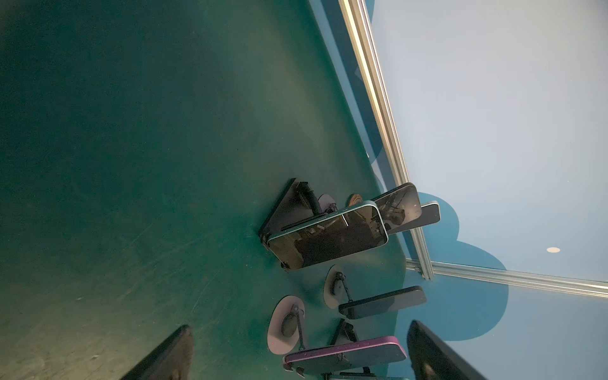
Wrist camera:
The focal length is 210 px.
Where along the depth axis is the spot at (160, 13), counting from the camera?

Roughly 8 in.

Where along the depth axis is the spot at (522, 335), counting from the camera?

Roughly 25 in.

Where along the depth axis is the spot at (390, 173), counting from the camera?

Roughly 24 in.

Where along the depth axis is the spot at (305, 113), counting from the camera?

Roughly 15 in.

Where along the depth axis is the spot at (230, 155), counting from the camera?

Roughly 10 in.

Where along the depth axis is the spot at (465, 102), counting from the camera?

Roughly 17 in.

